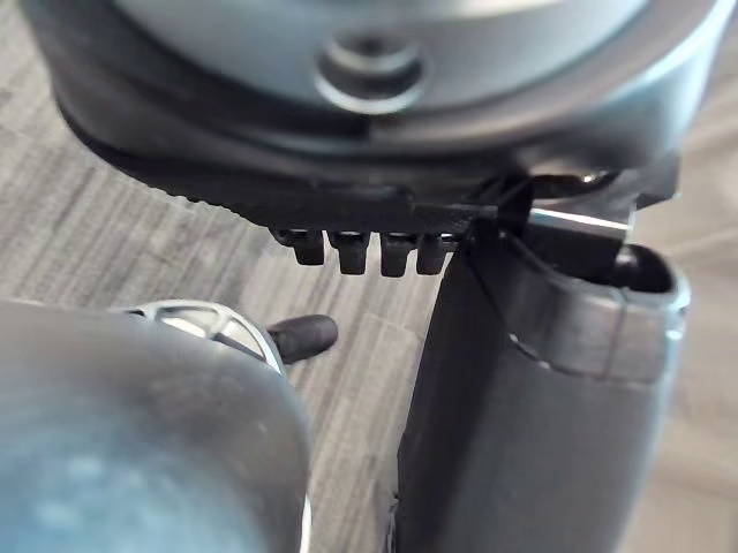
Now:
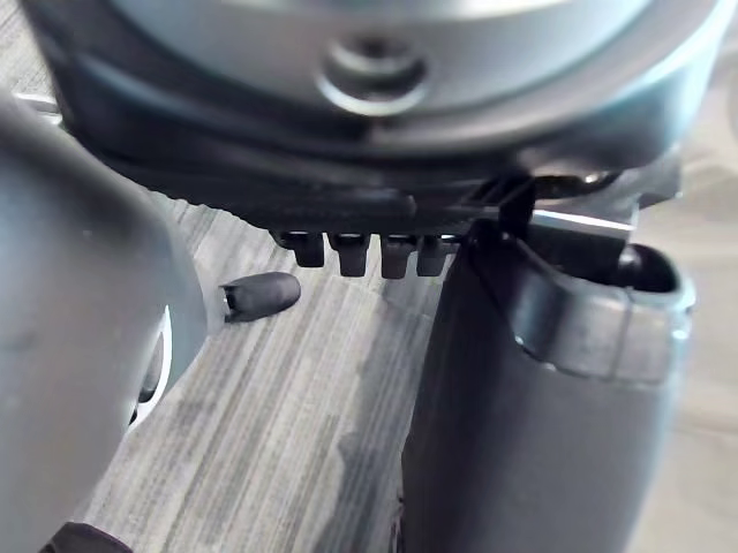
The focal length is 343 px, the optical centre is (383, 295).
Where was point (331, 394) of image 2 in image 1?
[368, 433]
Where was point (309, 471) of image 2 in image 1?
[349, 512]
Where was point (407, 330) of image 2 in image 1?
hidden
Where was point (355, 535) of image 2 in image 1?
out of view
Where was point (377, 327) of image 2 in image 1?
[411, 365]
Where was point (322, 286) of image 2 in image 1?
[357, 325]
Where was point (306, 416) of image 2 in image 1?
[344, 456]
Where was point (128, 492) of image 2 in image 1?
hidden
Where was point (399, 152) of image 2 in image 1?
on the gripper
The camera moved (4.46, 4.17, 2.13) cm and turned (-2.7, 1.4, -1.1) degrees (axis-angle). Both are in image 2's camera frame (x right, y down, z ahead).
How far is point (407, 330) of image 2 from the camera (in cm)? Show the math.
In image 1: hidden, so can't triangulate
Estimated depth ~ 65.6 cm
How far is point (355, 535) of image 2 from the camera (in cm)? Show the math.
In image 1: out of view, so can't triangulate
Estimated depth ~ 60.6 cm
